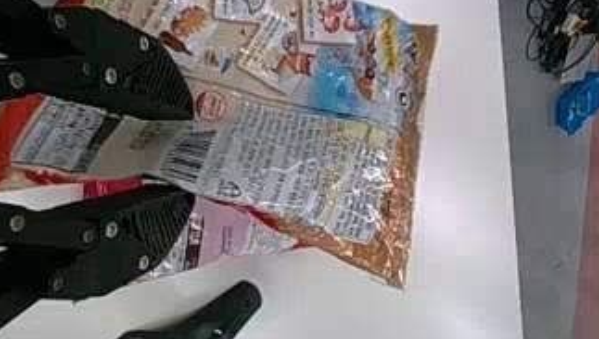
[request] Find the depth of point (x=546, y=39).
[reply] Around 166.8 centimetres
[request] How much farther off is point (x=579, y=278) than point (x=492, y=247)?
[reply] Around 281.3 centimetres
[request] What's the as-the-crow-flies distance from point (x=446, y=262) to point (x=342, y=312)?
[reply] Around 19.8 centimetres
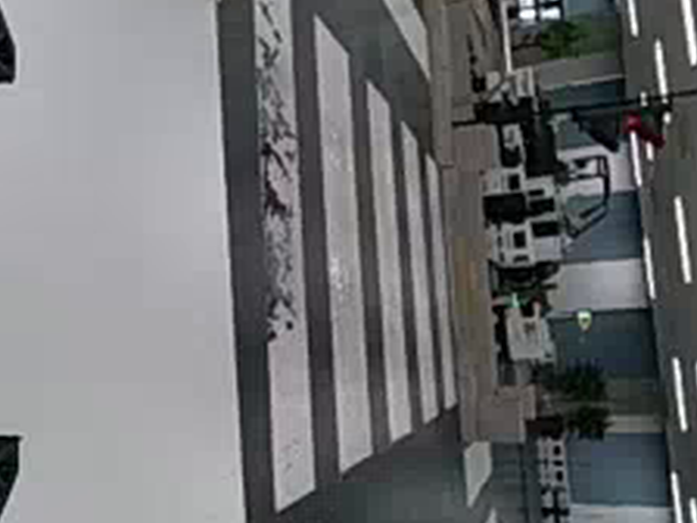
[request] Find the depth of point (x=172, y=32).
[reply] Around 56.4 centimetres
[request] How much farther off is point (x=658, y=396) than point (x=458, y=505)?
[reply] Around 830.5 centimetres
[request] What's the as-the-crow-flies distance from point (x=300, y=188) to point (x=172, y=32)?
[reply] Around 243.1 centimetres
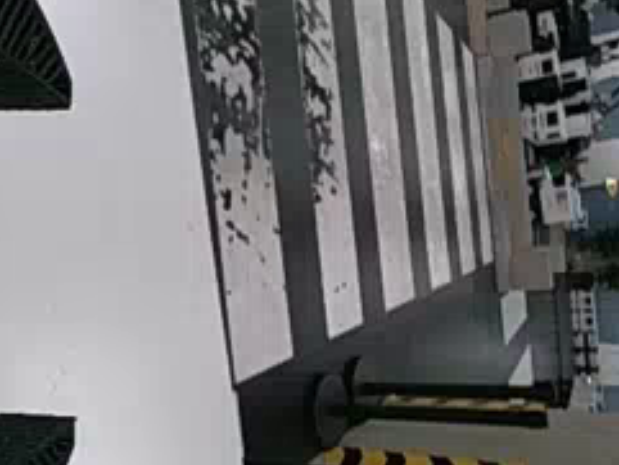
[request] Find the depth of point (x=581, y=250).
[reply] Around 1400.9 centimetres
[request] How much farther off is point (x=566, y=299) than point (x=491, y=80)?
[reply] Around 691.2 centimetres
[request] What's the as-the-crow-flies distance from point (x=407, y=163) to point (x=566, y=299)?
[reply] Around 1137.3 centimetres
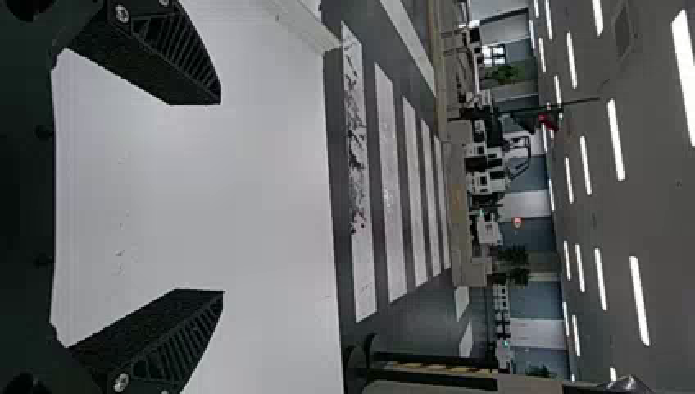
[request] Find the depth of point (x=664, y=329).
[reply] Around 441.9 centimetres
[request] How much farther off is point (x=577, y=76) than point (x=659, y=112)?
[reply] Around 349.9 centimetres
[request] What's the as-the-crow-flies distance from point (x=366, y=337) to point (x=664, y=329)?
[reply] Around 425.0 centimetres
